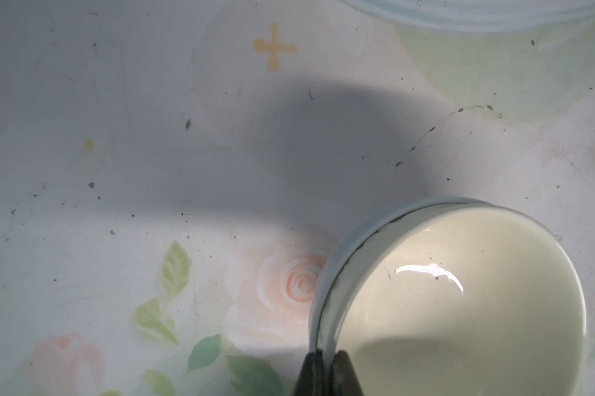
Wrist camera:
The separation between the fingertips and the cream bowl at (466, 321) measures 0.08 m.
